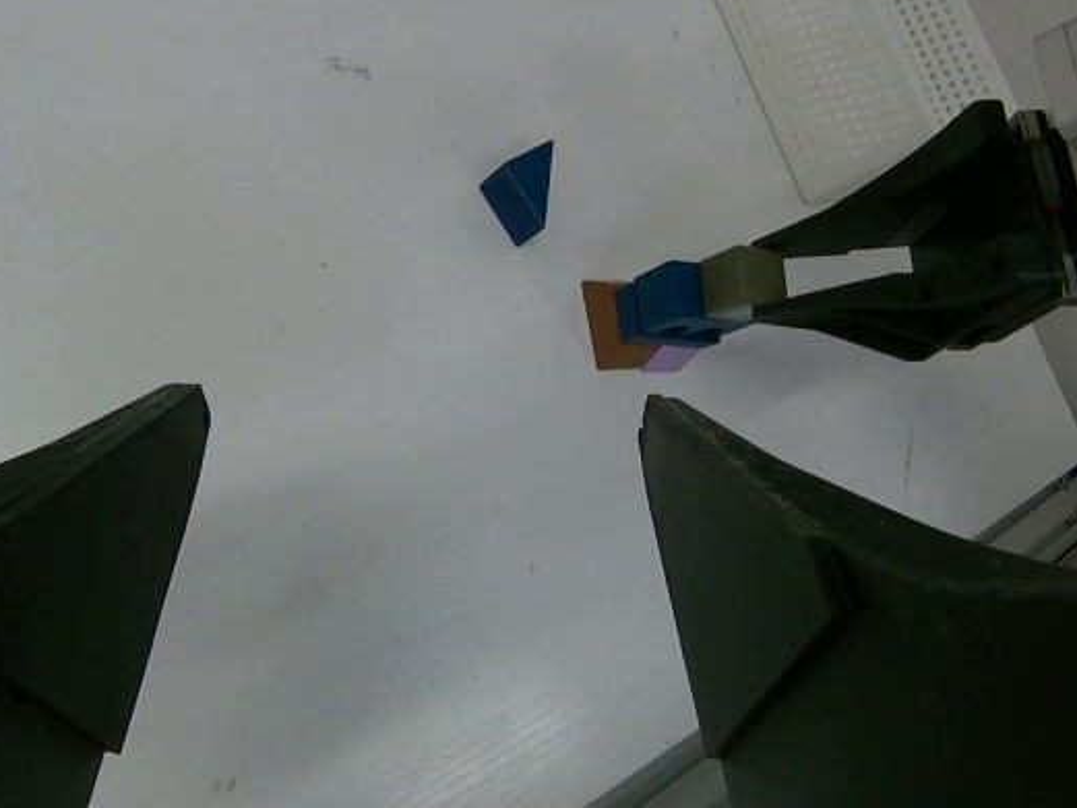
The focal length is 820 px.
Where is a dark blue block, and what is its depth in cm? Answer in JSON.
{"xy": [517, 189], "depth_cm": 42.6}
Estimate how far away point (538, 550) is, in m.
0.402
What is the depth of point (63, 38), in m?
0.365
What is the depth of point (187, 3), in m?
0.399
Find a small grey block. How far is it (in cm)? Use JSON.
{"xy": [747, 275], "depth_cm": 38.5}
